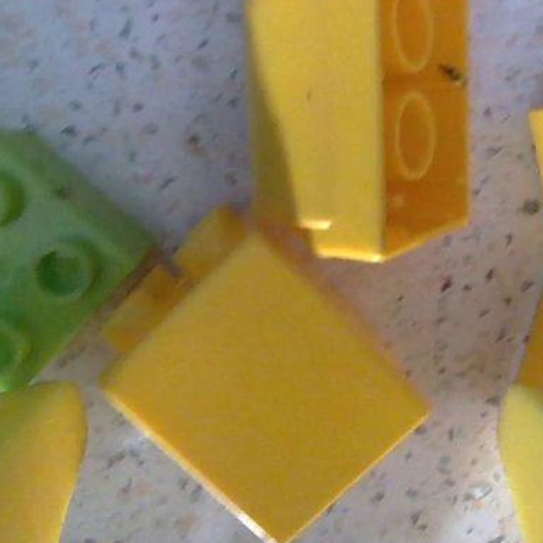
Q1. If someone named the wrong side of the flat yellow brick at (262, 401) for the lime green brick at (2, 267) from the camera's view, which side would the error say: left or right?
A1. Right

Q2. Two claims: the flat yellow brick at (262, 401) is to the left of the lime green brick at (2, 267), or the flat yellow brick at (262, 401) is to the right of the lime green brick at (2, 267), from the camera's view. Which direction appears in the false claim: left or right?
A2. Left

